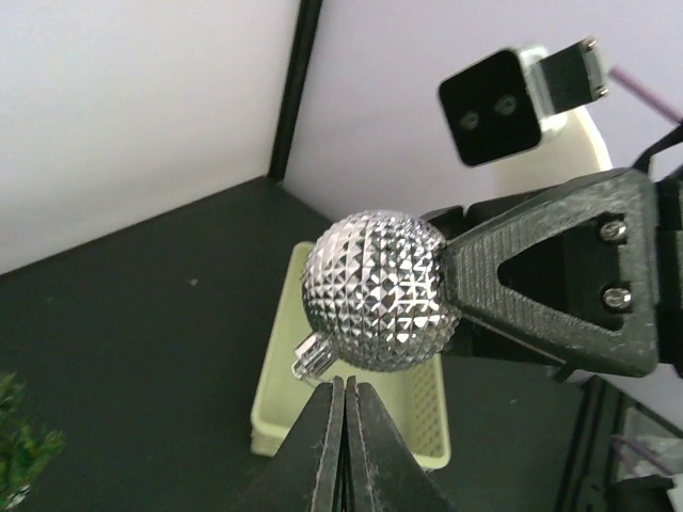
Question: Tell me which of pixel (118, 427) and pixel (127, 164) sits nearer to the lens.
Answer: Pixel (118, 427) is the nearer one.

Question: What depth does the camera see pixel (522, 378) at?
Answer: Roughly 66.1 cm.

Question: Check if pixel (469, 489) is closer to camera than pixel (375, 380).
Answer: Yes

